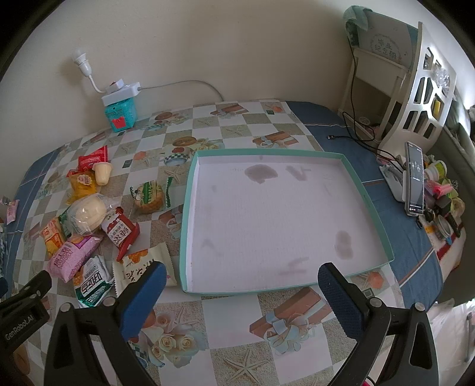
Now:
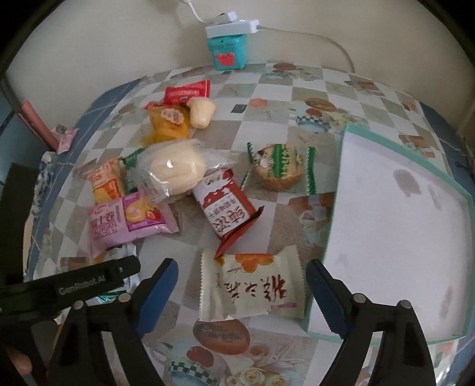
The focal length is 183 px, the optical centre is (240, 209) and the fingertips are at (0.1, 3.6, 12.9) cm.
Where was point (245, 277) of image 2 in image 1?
[135, 266]
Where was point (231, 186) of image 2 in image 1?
[120, 216]
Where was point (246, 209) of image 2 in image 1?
[129, 227]
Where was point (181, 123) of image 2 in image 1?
[90, 184]
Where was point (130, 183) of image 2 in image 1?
[66, 231]
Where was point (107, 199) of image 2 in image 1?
[55, 248]
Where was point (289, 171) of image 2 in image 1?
[152, 197]
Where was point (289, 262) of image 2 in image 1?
[161, 252]
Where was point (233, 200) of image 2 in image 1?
[122, 224]
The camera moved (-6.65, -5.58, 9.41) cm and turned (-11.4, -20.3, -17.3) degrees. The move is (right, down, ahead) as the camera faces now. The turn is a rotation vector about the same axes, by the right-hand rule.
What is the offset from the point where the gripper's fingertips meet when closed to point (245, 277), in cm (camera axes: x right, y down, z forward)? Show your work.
Same point in image 1: (135, 266)
Lens distortion: noticeable, but triangulation still works here
With the camera's turn undone = (135, 266) rotated by (11.4, 20.3, 17.3) degrees = (205, 204)
Disparity in y = 204 - 277 = -73 px
Pixels from centre = 204 - 209 = -5 px
Depth = (focal length · move down - pixels from centre · move ahead) / disparity = (183 · (-5.58) - (-5) · 9.41) / (-73) = (-1021.14 - (-47.05)) / (-73) = -974.09 / (-73) = 13.3 cm
Right of the camera ≈ 0.3 cm
Down from the camera ≈ 5.2 cm
From the fingertips = (right, down, depth) - fingertips = (0.3, 5.2, 13.3) - (0.1, 3.6, 12.9) = (0.2, 1.6, 0.4) cm
Is that point where the fingertips would close? maybe
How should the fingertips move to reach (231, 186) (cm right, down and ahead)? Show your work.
Same point in image 1: (120, 216)
Lens distortion: too large to triangulate
Depth ≈ 16.5 cm
Right of the camera = (x - centre x) · depth / focal length = (231 - 240) · 16.5 / 183 = -0.8 cm
Down from the camera = (y - centre y) · depth / focal length = (186 - 209) · 16.5 / 183 = -2.1 cm
From the fingertips = (right, down, depth) - fingertips = (-0.8, -2.1, 16.5) - (0.1, 3.6, 12.9) = (-0.9, -5.7, 3.6) cm
Is that point where the fingertips would close? no
